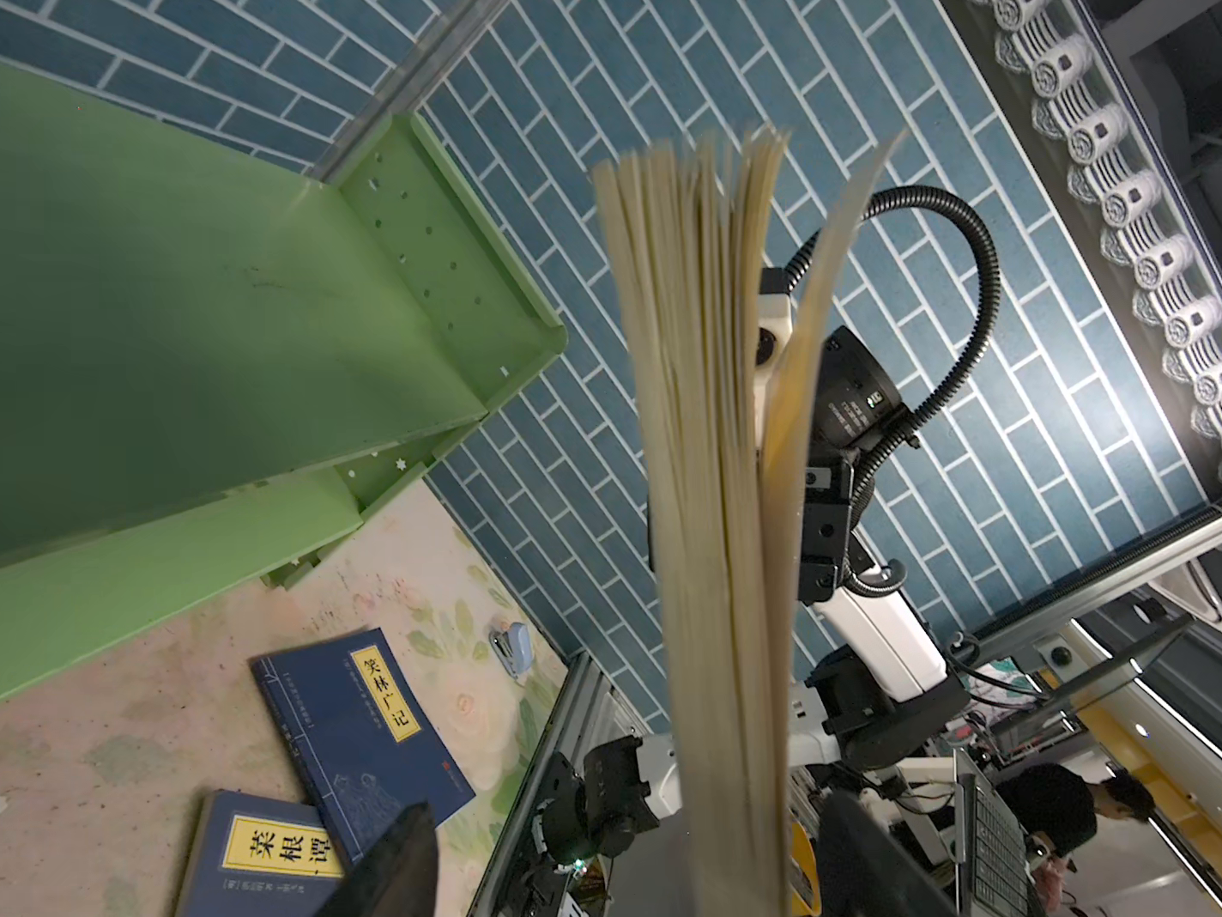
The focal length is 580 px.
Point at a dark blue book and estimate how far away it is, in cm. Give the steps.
Pixel: (370, 752)
Opposite edges: (298, 767), (418, 704)
Size in pixels = √((418 − 298)² + (767 − 704)²) = 136 px
Real size ≈ 12.2 cm
Depth = focal length × real size ÷ size in pixels = 580 × 12.2 ÷ 136 = 52.0 cm
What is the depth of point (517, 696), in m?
0.74
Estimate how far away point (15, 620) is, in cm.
27.2
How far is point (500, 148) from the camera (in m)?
0.76
